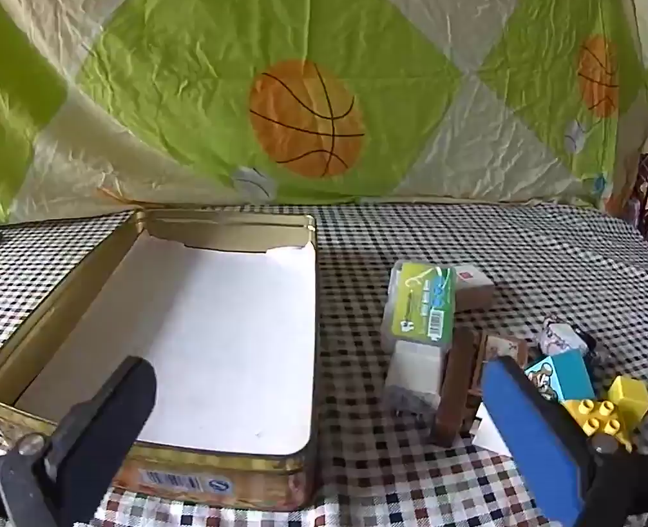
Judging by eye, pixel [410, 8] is 44 cm from the camera.
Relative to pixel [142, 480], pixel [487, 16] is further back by 30 cm.
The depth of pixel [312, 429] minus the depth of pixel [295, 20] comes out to -25 cm.
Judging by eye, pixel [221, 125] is 46 cm from the camera.
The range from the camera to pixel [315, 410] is 19 cm.
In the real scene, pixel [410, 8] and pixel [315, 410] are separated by 50 cm, point to point.
